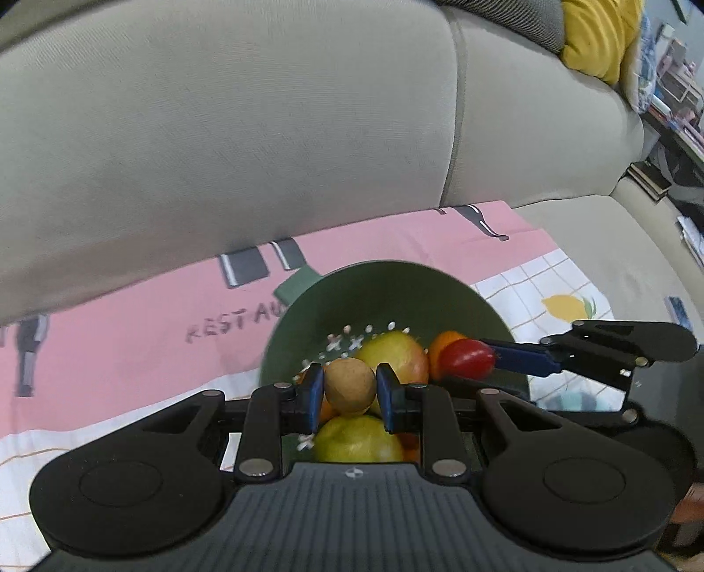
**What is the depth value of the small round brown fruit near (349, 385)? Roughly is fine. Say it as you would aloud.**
One hundred thirty-five millimetres.

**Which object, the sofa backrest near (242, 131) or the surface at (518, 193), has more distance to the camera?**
The surface at (518, 193).

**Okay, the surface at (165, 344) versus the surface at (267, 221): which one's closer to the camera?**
The surface at (165, 344).

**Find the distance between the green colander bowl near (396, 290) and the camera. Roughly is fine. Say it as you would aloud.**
Two hundred sixty-one millimetres.

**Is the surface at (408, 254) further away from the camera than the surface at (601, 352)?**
Yes.

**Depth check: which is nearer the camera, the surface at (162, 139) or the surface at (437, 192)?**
The surface at (162, 139).

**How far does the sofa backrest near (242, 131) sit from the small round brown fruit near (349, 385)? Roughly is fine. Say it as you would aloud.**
Two hundred forty-three millimetres.

